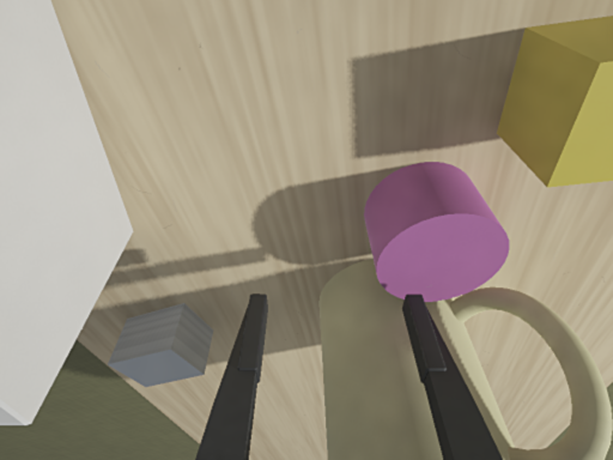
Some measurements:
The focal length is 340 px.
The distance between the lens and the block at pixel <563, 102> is 9.0 cm.
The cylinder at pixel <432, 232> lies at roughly 11.5 cm from the camera.
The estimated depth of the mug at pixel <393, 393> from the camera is 12.3 cm.
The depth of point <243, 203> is 14.6 cm.
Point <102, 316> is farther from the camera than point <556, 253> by 3.0 cm.
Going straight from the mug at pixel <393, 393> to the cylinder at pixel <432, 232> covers 5.9 cm.
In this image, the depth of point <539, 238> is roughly 16.3 cm.
